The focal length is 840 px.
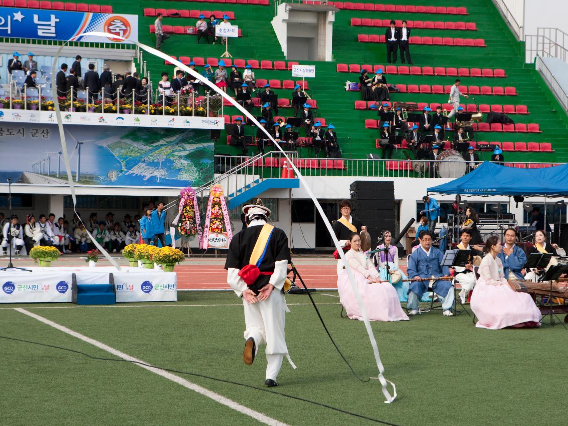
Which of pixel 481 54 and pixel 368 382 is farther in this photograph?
pixel 481 54

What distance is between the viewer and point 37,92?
27.5 m

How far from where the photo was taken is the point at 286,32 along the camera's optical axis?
130 feet

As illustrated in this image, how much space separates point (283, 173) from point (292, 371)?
2070 cm

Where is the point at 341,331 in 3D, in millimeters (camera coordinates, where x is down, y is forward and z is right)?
(1607, 11355, 786)

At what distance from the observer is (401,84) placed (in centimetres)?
3597

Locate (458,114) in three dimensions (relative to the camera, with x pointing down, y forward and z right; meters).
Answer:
(-3.89, 33.05, 6.91)

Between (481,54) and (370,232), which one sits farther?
(481,54)

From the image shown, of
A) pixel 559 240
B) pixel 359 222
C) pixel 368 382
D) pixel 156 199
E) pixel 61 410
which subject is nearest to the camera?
pixel 61 410

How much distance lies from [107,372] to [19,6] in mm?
32226

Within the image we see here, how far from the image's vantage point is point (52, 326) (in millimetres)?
11512

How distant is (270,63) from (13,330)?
26.0 m

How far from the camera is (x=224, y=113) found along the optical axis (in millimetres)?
32202

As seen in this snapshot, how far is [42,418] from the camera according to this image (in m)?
6.21

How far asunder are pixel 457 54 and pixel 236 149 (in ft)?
46.5

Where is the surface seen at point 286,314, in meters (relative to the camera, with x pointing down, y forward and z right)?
(1.59, 13.09, 0.05)

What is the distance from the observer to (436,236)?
26.5 metres

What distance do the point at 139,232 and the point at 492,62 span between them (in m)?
19.1

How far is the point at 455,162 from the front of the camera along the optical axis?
29.4 meters

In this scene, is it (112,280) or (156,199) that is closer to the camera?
(112,280)

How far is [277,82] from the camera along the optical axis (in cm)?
3444

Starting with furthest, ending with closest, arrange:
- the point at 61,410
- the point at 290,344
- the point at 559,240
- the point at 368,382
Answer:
the point at 559,240
the point at 290,344
the point at 368,382
the point at 61,410

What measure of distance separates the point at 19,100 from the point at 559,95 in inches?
911
